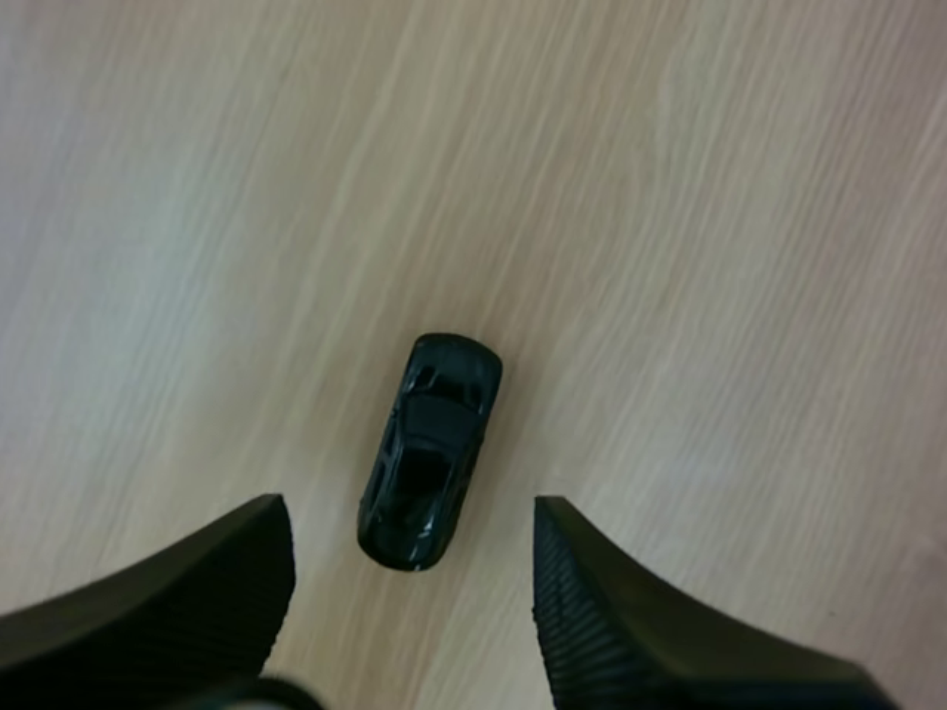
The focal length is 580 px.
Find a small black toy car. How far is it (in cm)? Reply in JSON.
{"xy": [416, 491], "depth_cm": 15.8}
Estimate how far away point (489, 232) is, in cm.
17.4
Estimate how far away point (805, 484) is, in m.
0.18
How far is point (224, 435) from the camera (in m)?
0.18
